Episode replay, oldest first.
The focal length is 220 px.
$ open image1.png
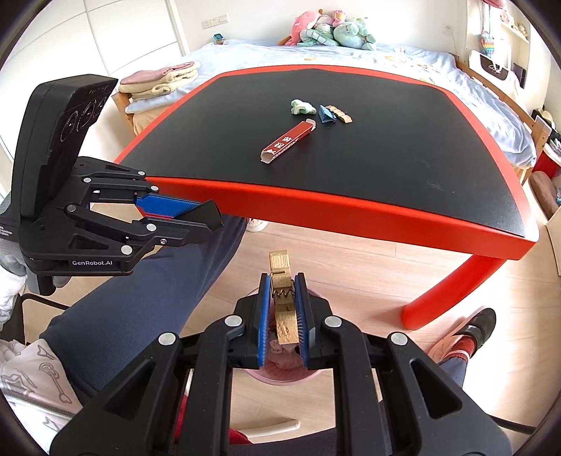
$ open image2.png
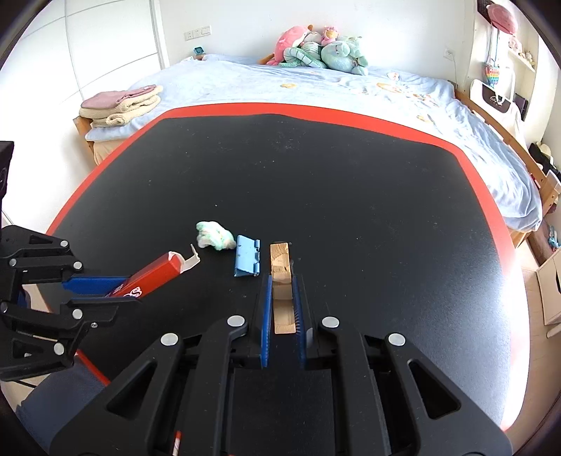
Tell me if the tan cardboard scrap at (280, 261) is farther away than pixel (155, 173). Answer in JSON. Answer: {"answer": false}
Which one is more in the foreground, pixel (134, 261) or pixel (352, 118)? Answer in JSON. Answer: {"answer": "pixel (134, 261)"}
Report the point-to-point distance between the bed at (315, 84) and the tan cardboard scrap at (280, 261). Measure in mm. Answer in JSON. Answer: {"answer_mm": 866}
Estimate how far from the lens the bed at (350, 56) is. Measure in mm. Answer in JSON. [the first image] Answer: {"answer_mm": 790}
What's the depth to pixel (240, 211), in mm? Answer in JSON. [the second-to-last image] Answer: {"answer_mm": 243}
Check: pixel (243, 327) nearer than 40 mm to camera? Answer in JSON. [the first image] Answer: {"answer": false}
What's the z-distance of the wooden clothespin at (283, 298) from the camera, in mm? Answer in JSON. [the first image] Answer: {"answer_mm": 117}
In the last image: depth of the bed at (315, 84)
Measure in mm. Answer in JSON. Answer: {"answer_mm": 736}
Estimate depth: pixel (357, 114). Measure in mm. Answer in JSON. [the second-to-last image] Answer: {"answer_mm": 282}
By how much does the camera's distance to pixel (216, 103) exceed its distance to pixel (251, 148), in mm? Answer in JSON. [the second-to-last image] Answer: {"answer_mm": 124}
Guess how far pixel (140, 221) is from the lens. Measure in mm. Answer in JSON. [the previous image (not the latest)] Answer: {"answer_mm": 122}
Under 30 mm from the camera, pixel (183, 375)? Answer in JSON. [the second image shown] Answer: {"answer": false}
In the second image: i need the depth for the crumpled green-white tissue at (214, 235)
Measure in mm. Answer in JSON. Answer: {"answer_mm": 175}
